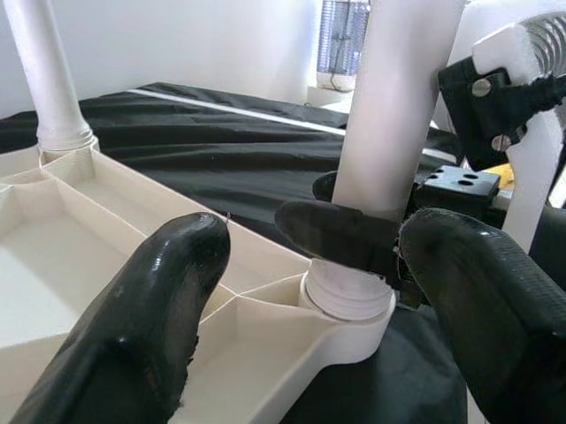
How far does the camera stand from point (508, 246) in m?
0.070

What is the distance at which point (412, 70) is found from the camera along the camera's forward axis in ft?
0.446

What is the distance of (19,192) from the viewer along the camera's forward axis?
26.7cm

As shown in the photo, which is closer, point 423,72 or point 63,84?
point 423,72

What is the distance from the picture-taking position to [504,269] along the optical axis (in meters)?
0.065

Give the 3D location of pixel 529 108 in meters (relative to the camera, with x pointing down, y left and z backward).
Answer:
(-0.033, -0.077, -0.113)

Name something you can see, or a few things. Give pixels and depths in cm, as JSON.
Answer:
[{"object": "socket", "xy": [361, 343], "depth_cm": 19.3}, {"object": "leg", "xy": [398, 105], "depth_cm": 14.3}]

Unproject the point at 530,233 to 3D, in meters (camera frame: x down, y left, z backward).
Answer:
(0.008, -0.089, -0.130)

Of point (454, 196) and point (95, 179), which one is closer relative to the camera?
point (454, 196)

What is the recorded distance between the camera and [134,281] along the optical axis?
6.4cm

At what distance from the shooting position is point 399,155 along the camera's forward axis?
152 millimetres

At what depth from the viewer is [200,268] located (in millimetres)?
80

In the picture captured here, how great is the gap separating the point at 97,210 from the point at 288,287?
0.149 metres

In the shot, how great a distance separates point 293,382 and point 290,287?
0.165 feet

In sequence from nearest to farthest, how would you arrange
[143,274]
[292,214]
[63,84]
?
1. [143,274]
2. [292,214]
3. [63,84]

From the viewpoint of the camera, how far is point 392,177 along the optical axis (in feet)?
0.513

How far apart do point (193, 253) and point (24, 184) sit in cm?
27.4

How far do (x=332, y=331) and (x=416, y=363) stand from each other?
6.9cm
